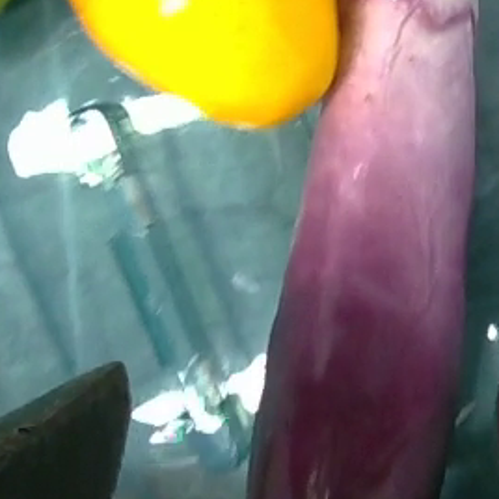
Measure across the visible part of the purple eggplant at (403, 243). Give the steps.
Real size ≈ 3.5 cm
Edge pixels: (296, 224), (464, 254)
Size in pixels = √((464 − 296)² + (254 − 224)²) = 171 px
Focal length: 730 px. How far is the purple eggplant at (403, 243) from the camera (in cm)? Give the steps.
Distance = focal length × real size / size in pixels = 730 × 3.5 / 171 = 14.9 cm
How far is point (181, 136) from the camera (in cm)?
19.1
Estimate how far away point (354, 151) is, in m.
0.144
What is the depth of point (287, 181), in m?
0.187
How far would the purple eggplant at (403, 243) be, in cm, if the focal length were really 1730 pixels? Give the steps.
Distance = focal length × real size / size in pixels = 1730 × 3.5 / 171 = 35.4 cm
